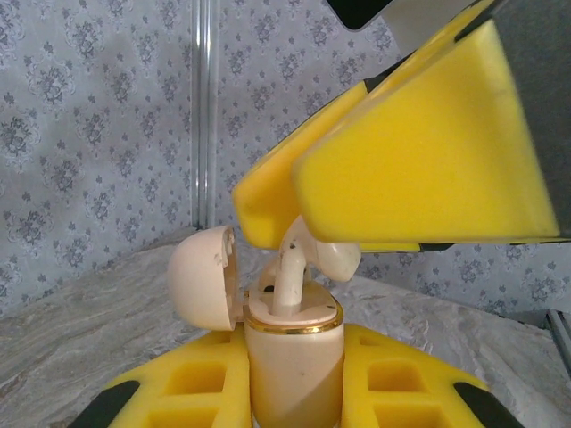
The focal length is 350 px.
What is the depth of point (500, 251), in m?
0.610
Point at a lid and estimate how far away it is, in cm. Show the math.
Position in the image: (202, 280)
Edges: (167, 284), (238, 277)
Size in the image = sqrt((238 - 167)^2 + (284 - 277)^2) = 71 px
Actual size: about 1.5 cm
Depth = focal length * actual size / size in the image = 350 * 1.5 / 71 = 7.4 cm
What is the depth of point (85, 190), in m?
0.558
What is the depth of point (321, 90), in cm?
66.1
